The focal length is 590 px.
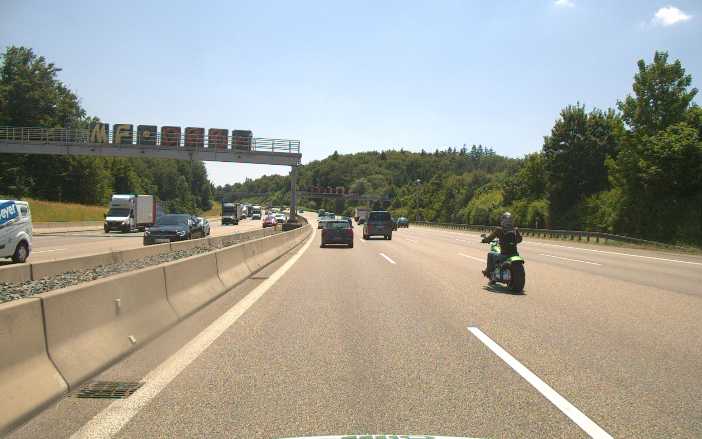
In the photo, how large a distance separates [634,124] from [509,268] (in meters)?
40.6

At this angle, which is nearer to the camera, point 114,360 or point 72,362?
point 72,362

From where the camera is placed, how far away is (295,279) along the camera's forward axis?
1471 centimetres

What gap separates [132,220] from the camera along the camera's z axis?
5241cm

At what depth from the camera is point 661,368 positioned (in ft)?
20.1

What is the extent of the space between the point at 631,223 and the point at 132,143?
40.0 metres

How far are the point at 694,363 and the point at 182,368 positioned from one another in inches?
213

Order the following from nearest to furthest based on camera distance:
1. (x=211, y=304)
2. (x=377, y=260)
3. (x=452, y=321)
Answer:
(x=452, y=321), (x=211, y=304), (x=377, y=260)

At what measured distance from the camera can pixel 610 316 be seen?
30.7 feet

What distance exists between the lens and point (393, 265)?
19190 mm

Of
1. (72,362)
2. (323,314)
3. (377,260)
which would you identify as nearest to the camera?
(72,362)

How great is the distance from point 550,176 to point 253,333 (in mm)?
58439

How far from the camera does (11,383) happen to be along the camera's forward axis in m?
4.43

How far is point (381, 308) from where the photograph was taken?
10.2 metres

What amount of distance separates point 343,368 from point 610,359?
117 inches

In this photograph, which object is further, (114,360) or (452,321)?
(452,321)

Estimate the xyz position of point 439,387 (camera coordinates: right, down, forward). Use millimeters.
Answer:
(751, 1482, 5361)

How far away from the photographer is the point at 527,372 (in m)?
5.97

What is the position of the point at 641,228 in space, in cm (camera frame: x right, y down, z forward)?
(2121, 86, 4402)

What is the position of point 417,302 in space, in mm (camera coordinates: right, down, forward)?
(1126, 1530, 10979)

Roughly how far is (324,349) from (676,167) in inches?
1582

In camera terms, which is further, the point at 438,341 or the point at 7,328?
the point at 438,341

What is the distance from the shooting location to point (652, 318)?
30.1 ft
